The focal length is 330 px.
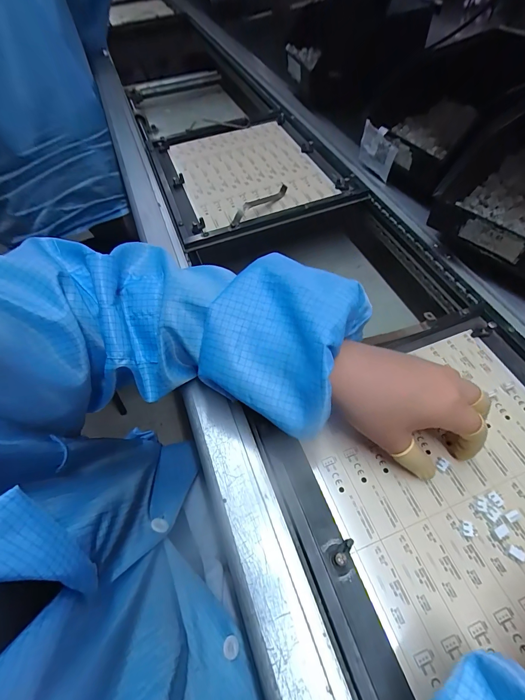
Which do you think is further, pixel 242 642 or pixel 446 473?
pixel 242 642

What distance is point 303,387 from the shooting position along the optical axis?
22.5 cm

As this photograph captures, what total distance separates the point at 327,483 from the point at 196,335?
16.1cm

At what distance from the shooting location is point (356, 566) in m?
0.24

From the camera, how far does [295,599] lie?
0.727 ft

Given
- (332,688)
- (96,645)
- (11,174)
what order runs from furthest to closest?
(11,174) → (96,645) → (332,688)

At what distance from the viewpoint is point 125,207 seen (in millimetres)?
831

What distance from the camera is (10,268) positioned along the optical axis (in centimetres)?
21.7

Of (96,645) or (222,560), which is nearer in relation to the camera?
(96,645)

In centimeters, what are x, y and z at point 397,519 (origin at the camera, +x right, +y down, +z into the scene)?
(10.3, 13.0, 25.1)

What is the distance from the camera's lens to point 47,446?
0.26 m

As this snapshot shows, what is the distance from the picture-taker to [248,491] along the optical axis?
25.9 cm

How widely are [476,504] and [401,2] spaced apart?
2.713 feet

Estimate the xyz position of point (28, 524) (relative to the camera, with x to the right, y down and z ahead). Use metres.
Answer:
(-0.133, 0.099, 0.186)

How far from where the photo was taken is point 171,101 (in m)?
1.05

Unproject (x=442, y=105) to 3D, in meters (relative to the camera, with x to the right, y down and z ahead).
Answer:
(0.264, -0.359, 0.481)

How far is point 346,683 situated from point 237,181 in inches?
22.74

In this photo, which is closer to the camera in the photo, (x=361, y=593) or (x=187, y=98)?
(x=361, y=593)

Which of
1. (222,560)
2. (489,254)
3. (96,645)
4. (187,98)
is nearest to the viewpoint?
(96,645)

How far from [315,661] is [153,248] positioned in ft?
1.08

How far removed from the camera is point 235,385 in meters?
0.24

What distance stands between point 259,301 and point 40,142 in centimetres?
82.9

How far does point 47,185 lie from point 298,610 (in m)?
0.95
